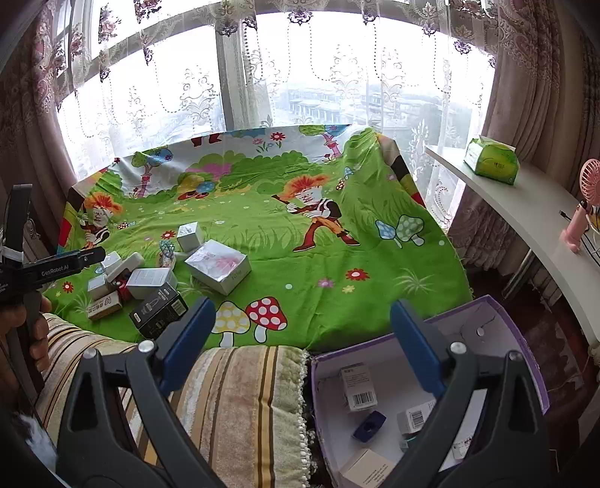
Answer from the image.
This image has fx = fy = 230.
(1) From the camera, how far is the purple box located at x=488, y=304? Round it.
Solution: 11 inches.
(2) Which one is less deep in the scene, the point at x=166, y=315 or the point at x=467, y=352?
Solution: The point at x=467, y=352.
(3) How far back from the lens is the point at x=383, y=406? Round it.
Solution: 10 inches.
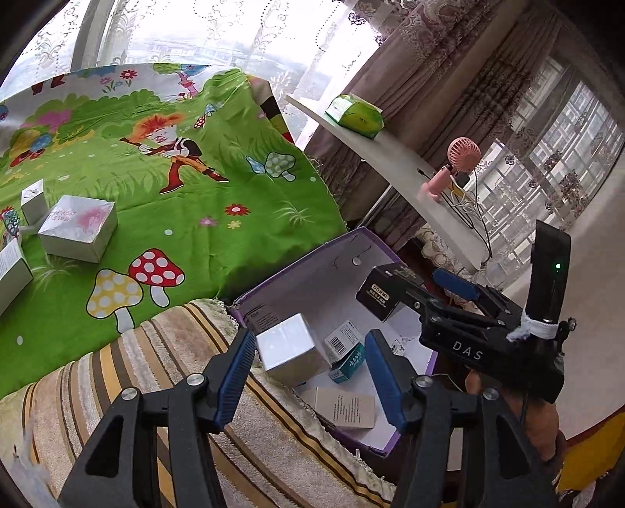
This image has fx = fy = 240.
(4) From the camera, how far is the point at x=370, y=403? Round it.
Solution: 12 inches.
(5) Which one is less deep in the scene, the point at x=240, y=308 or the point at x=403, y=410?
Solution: The point at x=403, y=410.
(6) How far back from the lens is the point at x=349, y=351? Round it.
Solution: 14 inches.
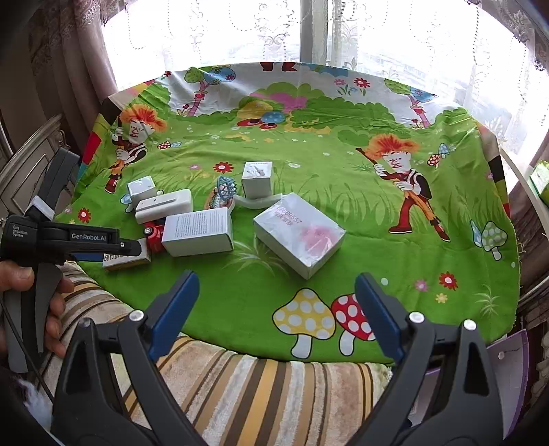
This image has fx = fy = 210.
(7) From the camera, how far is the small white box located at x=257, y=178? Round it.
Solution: 11 inches.
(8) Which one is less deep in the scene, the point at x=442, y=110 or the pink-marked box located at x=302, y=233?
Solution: The pink-marked box located at x=302, y=233.
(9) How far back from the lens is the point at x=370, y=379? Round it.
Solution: 5 inches.
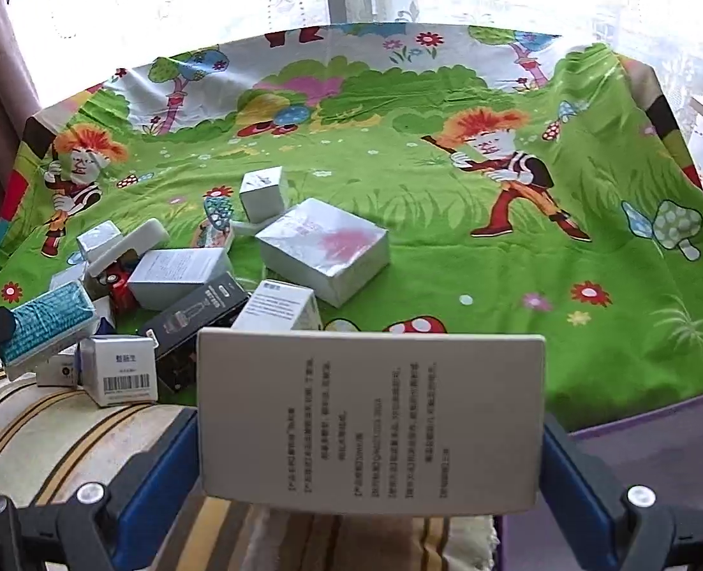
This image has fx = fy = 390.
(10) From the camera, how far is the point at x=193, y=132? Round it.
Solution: 22 inches.
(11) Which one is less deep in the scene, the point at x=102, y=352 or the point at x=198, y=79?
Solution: The point at x=102, y=352.
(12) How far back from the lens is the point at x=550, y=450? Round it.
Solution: 3 inches.
